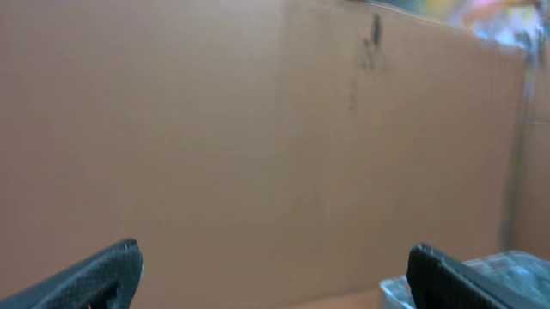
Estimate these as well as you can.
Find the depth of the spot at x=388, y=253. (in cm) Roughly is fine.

76 cm

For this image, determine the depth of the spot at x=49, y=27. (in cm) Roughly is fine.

44 cm

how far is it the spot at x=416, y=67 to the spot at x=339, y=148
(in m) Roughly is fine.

0.29 m

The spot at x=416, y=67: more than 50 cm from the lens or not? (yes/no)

yes

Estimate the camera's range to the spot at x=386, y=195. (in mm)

724 mm

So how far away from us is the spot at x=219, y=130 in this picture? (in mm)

554 mm

